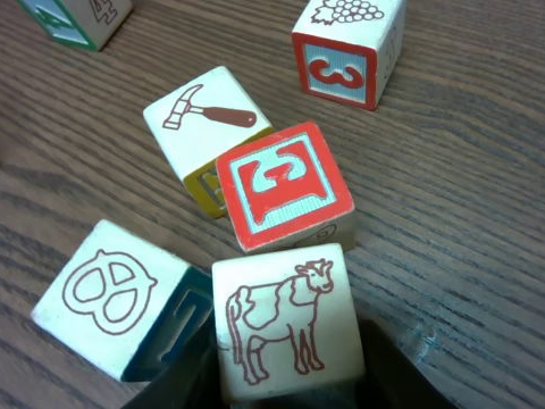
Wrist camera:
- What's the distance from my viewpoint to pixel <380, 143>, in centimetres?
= 12.7
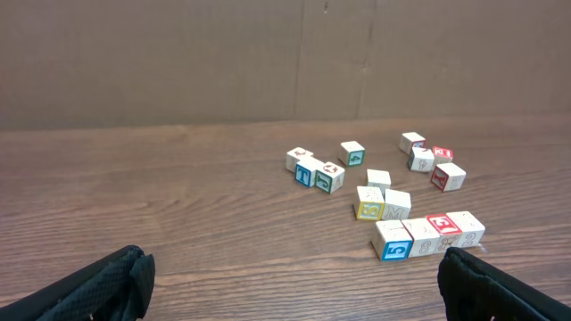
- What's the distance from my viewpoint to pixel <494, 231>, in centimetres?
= 36.0
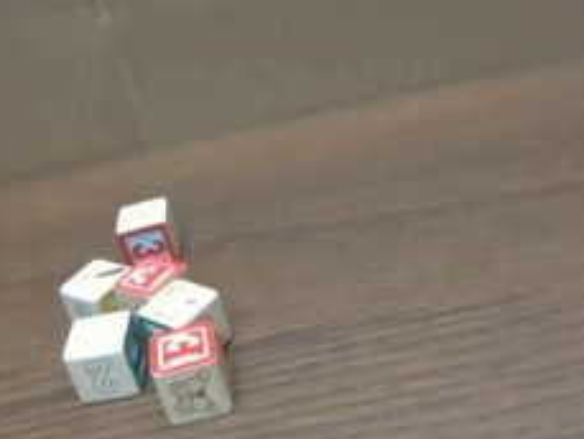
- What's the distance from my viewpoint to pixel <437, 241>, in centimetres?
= 45.3
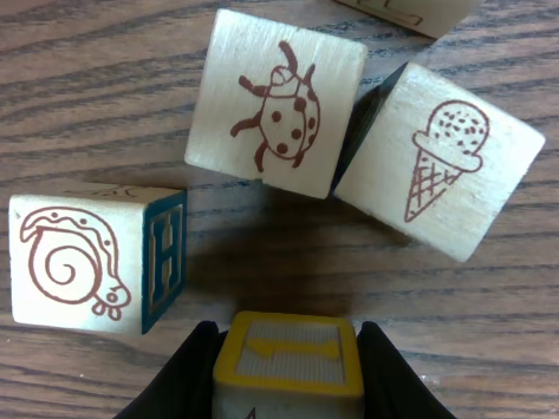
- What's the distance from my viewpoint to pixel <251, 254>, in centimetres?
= 11.0
